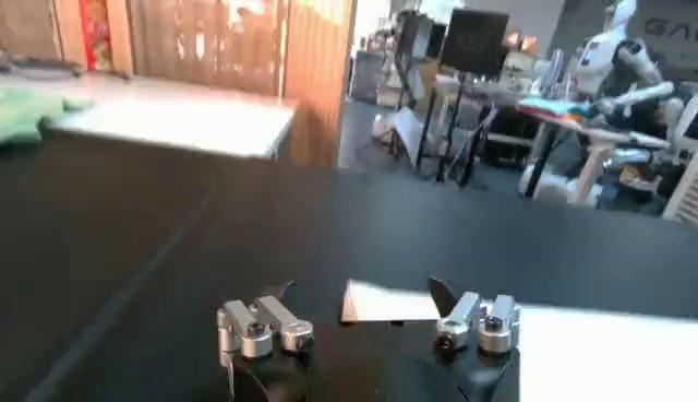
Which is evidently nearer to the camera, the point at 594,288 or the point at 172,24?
the point at 594,288

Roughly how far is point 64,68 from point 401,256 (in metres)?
1.180

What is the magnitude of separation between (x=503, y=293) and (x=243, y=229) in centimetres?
27.9

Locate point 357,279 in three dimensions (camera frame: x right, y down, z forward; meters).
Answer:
(0.010, 0.075, 0.347)

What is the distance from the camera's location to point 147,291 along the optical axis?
292 millimetres

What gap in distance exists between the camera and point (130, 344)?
243mm

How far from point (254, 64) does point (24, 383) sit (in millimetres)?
1155

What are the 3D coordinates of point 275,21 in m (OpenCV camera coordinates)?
(-0.229, -0.578, 1.152)

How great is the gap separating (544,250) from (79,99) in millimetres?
892

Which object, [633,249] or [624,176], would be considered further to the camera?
[624,176]

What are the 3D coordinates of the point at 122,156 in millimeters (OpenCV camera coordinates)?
(-332, -66, 530)

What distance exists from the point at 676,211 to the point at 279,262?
5.829ft

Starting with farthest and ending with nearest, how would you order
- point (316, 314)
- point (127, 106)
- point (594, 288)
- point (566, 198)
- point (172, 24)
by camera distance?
point (566, 198) > point (172, 24) > point (127, 106) > point (594, 288) > point (316, 314)

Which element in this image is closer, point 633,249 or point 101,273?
point 101,273

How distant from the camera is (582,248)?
0.470 meters

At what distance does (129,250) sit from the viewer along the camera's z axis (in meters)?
0.335

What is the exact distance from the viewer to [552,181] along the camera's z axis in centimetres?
267.6

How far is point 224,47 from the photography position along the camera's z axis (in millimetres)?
1201

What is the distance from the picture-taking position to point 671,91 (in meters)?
2.119

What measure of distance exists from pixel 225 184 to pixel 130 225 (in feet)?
0.474

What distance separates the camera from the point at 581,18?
582.0 centimetres

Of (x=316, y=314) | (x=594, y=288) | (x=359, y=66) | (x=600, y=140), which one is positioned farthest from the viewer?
(x=359, y=66)

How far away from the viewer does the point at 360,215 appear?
468 millimetres
